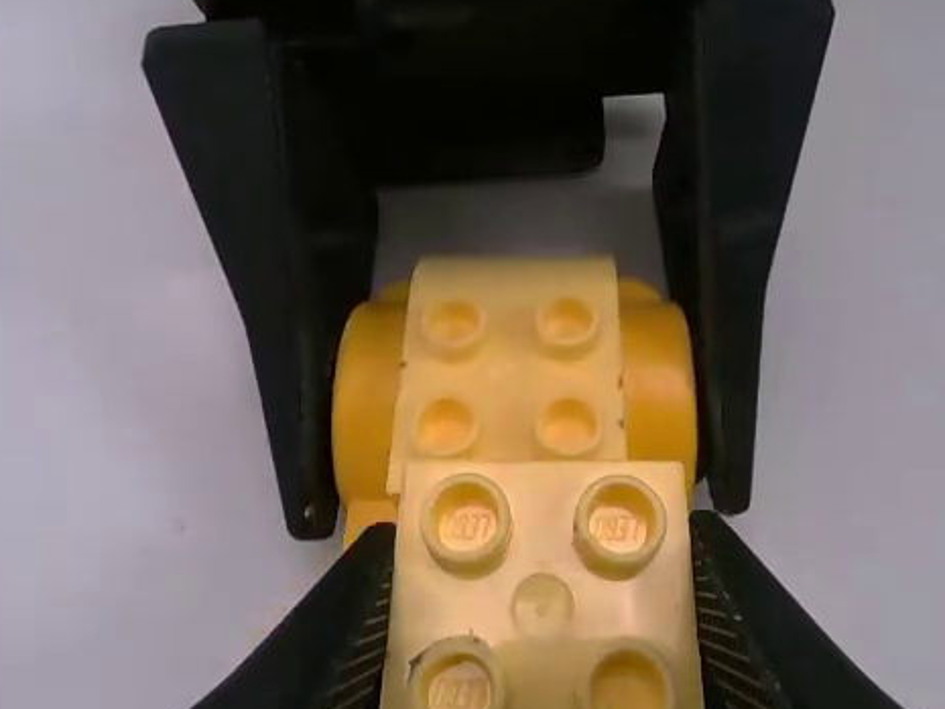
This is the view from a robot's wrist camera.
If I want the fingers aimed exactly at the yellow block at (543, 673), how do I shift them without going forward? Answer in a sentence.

The move is 0.0 cm left and 0.3 cm down.

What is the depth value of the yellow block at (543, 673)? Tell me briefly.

Roughly 8.5 cm.

